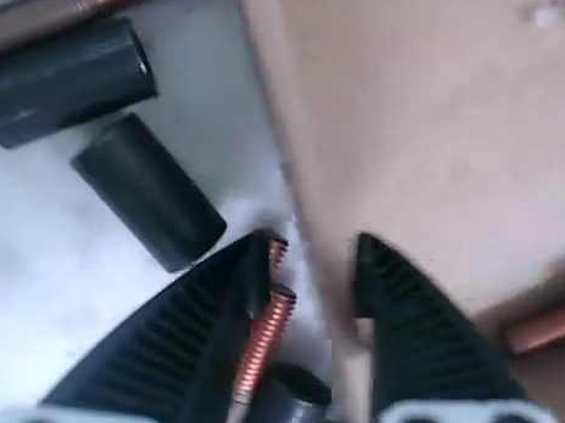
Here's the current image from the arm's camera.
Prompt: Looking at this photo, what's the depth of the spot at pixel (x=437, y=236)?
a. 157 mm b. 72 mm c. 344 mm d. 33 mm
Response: a

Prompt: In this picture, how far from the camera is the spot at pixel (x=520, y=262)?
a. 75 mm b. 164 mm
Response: b

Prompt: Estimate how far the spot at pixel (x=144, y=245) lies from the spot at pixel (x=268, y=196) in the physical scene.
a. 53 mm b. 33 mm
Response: b

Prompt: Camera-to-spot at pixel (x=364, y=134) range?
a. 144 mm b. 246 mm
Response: a

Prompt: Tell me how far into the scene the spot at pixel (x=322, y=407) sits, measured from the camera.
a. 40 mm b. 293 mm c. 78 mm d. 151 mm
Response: d

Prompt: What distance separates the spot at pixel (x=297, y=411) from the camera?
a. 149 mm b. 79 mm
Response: a

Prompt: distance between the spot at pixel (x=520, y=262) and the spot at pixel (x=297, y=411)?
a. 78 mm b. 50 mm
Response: a

